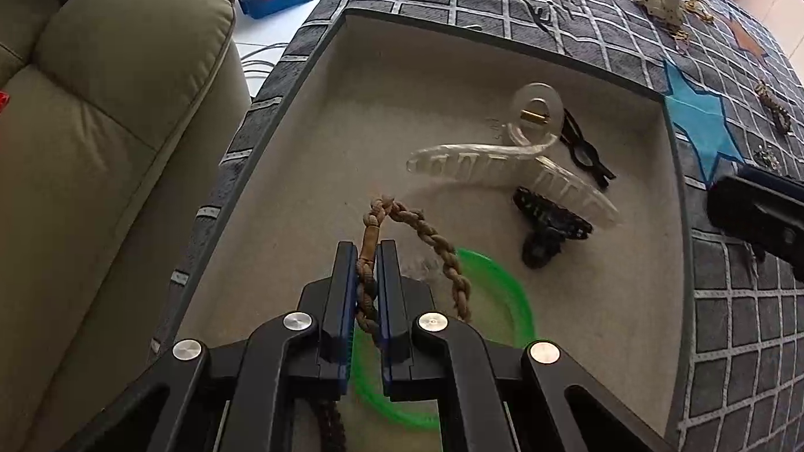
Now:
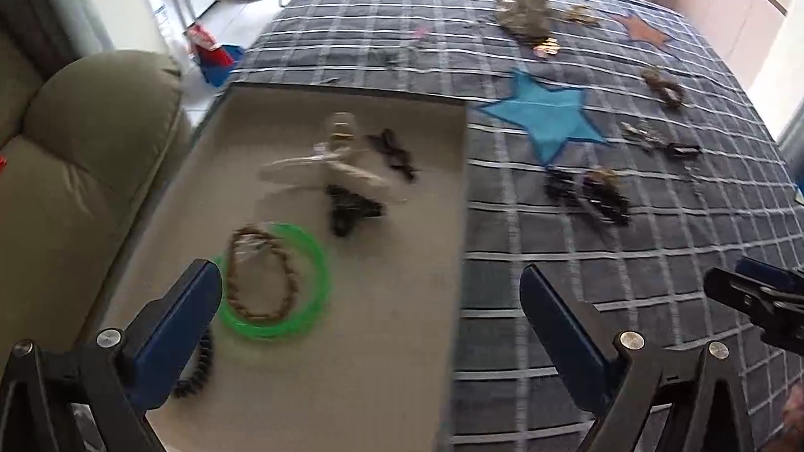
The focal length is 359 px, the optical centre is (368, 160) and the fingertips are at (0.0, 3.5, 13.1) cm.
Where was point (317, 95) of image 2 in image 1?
[466, 44]
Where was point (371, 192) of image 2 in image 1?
[586, 209]
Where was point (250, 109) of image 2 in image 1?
[370, 51]
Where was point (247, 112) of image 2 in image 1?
[365, 54]
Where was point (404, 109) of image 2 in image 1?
[582, 87]
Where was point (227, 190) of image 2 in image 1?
[338, 168]
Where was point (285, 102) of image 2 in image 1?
[421, 48]
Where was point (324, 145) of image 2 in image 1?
[516, 128]
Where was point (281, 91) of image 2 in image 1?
[418, 30]
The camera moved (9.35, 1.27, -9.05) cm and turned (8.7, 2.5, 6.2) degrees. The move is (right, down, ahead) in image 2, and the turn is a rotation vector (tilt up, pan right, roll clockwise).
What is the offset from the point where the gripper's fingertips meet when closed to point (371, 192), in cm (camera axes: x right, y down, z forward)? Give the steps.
Match in image 1: (586, 209)
Lens distortion: too large to triangulate
Depth by eye ≈ 23.5 cm
Right of the camera = (x - centre x) * depth / focal length = (371 - 368) * 23.5 / 359 = 0.2 cm
Down from the camera = (y - centre y) * depth / focal length = (192 - 160) * 23.5 / 359 = 2.1 cm
Offset = (right, down, depth) - fingertips = (0.2, 2.1, 23.5) - (0.0, 3.5, 13.1) = (0.2, -1.4, 10.4) cm
Is that point where the fingertips would close? no
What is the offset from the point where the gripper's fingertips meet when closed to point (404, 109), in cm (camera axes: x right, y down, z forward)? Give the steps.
Match in image 1: (582, 87)
Lens distortion: too large to triangulate
Depth by eye ≈ 28.5 cm
Right of the camera = (x - centre x) * depth / focal length = (404 - 368) * 28.5 / 359 = 2.9 cm
Down from the camera = (y - centre y) * depth / focal length = (109 - 160) * 28.5 / 359 = -4.0 cm
Offset = (right, down, depth) - fingertips = (2.9, -4.0, 28.5) - (0.0, 3.5, 13.1) = (2.9, -7.5, 15.4) cm
Is that point where the fingertips would close? no
